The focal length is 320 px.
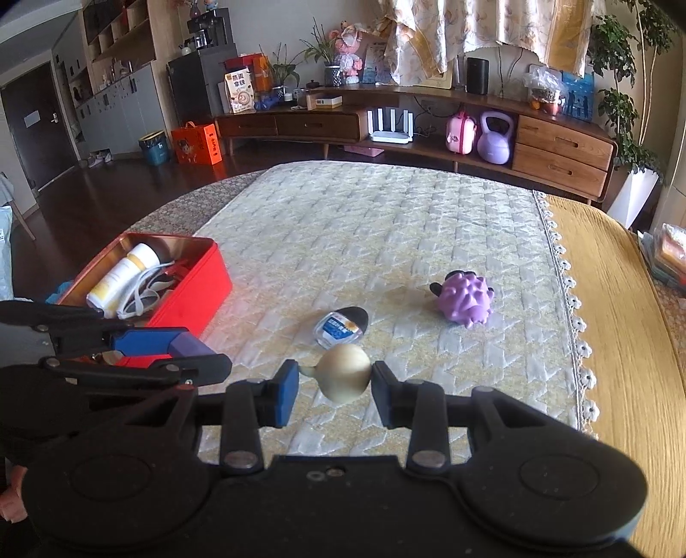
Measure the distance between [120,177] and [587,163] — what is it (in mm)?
3601

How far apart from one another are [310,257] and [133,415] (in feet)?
1.071

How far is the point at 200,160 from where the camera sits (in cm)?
214.0

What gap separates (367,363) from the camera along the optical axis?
0.141m

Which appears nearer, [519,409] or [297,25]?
[519,409]

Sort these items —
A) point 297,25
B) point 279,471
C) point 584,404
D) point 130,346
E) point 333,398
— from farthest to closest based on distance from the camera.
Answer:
point 297,25, point 584,404, point 130,346, point 333,398, point 279,471

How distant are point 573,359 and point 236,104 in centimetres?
237.0

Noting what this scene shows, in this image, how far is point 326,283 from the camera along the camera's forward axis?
1.149 ft

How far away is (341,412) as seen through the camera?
0.781 feet

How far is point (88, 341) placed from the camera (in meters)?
0.142

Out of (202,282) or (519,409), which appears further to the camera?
(202,282)

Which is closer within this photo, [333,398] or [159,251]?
[333,398]

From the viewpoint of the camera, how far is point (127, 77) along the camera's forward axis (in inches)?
81.63

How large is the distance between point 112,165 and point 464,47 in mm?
3788

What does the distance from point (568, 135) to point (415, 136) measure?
90.1cm

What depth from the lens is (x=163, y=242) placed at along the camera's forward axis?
0.353 meters

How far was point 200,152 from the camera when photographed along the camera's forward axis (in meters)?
2.090

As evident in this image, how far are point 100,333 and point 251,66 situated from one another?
2420 mm

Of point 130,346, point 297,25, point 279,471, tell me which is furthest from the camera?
point 297,25

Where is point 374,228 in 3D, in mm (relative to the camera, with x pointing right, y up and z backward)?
(50, 86, -420)

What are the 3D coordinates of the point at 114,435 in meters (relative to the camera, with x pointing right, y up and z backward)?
(-0.050, -0.032, -0.053)

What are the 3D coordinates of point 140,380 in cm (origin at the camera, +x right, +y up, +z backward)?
(-8.5, -3.8, -11.6)

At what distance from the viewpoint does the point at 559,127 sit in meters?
1.051
